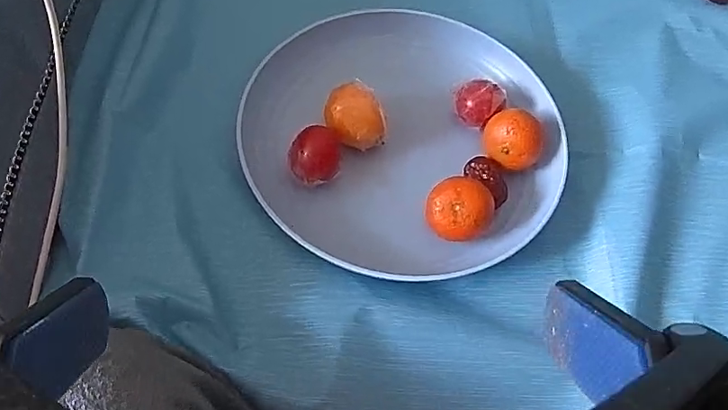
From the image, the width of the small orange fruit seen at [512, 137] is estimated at 4 centimetres.
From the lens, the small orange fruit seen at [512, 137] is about 38 centimetres away.
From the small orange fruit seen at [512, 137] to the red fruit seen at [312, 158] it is 12 centimetres.
